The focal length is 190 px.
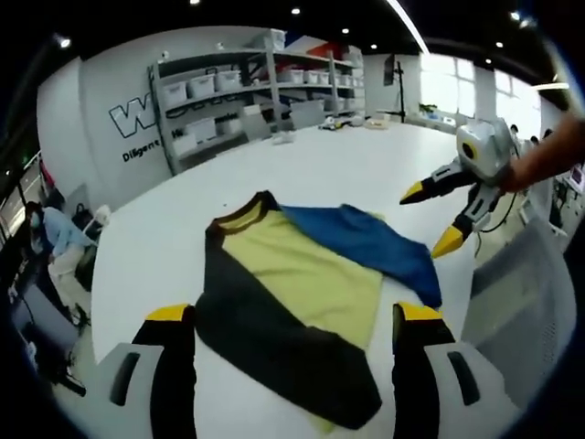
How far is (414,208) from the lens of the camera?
405 millimetres

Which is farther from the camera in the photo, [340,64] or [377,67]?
[377,67]

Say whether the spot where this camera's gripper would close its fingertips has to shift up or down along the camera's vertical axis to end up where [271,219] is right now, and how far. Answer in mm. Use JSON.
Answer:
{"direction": "up", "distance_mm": 51}

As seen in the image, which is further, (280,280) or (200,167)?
(200,167)

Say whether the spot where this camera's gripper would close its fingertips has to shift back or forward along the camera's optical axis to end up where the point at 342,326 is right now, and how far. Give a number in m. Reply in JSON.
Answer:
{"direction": "forward", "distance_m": 0.089}

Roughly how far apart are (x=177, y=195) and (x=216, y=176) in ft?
0.575

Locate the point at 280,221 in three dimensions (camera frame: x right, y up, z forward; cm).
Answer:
(-3.4, -0.6, 41.0)

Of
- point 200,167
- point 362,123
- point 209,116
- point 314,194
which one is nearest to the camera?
point 314,194

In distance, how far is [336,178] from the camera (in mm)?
574

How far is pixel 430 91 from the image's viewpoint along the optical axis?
328.2cm

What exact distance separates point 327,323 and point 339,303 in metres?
0.035

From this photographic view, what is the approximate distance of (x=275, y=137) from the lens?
110.5 centimetres

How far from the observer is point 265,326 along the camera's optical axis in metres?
0.220

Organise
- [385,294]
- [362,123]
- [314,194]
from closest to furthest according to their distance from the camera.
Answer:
[385,294], [314,194], [362,123]

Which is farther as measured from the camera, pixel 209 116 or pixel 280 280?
pixel 209 116

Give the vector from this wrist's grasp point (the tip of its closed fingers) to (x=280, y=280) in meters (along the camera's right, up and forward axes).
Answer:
(-0.023, -0.044, 0.165)

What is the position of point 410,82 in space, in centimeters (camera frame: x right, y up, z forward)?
(303.7, 361.5, 351.6)

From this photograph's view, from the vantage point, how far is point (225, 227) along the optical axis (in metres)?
0.401

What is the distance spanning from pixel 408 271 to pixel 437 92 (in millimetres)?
5561

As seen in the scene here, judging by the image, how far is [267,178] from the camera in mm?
629

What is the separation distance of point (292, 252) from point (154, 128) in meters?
2.584

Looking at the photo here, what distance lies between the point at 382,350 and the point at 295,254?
0.209 meters

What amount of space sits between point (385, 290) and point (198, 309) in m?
0.270

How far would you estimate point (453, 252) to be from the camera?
0.274 m

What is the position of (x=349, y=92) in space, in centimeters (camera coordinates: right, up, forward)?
(127.4, 302.1, 381.4)

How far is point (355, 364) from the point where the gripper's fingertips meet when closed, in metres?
0.133

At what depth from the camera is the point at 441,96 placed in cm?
309.9
